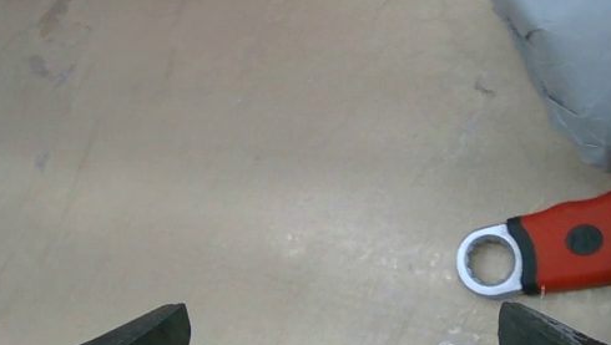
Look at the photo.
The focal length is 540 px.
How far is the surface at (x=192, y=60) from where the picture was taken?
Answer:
About 0.379 meters.
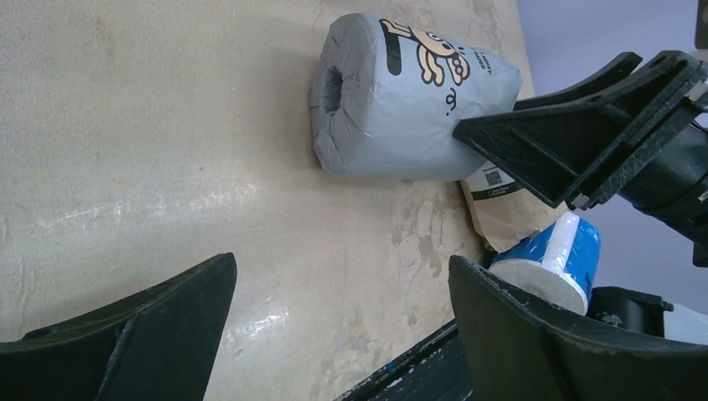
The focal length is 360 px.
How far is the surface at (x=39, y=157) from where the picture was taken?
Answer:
About 0.175 meters.
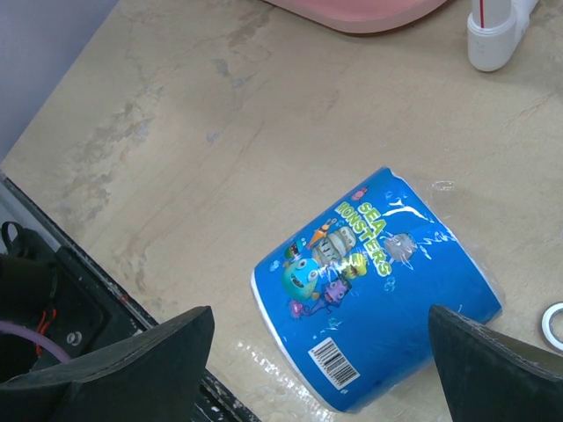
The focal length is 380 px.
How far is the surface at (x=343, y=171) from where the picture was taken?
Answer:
About 0.330 meters.
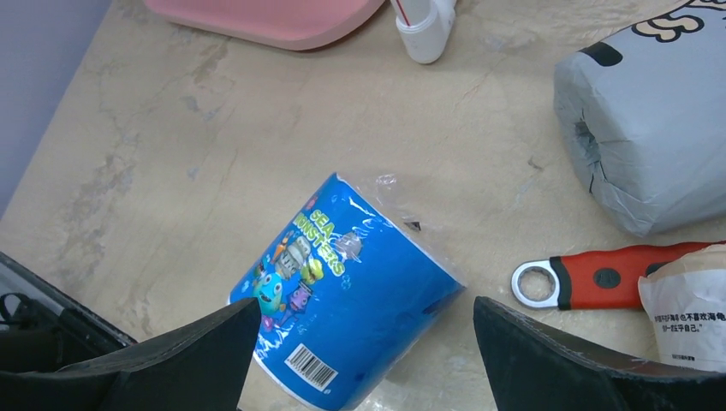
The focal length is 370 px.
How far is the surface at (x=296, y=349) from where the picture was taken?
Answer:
About 0.187 meters.
